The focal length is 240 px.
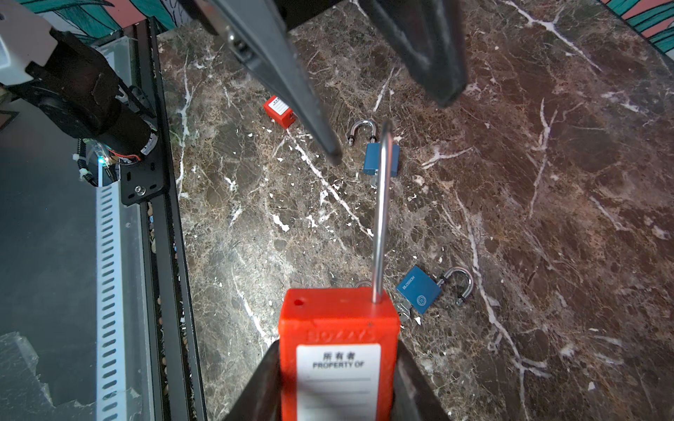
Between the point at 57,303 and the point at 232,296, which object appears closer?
the point at 232,296

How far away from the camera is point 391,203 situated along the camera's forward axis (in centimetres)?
31.0

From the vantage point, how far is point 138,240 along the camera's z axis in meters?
0.340

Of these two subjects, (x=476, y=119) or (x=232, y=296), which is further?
(x=476, y=119)

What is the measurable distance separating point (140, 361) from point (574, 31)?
0.730 metres

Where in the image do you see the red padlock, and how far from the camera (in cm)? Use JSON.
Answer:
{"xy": [337, 346], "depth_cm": 7.6}

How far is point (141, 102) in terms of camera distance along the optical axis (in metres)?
0.387

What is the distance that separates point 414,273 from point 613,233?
227 millimetres

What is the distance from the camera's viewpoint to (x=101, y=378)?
0.942ft

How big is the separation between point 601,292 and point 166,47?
0.762 m

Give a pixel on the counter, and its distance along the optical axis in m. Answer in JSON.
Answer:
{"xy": [547, 218], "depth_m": 0.279}

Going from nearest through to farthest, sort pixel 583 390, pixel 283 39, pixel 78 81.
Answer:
pixel 283 39
pixel 583 390
pixel 78 81

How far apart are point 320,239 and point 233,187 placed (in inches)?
6.02

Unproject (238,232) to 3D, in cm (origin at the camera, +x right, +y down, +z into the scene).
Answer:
(-13.2, 2.1, 32.6)

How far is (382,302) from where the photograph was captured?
0.274ft

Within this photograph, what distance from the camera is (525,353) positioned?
24.2 cm

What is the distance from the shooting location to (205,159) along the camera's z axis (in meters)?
0.372

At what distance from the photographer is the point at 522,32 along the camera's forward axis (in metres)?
0.366

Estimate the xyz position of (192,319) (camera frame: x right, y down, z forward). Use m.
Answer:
(-0.179, 0.121, 0.299)
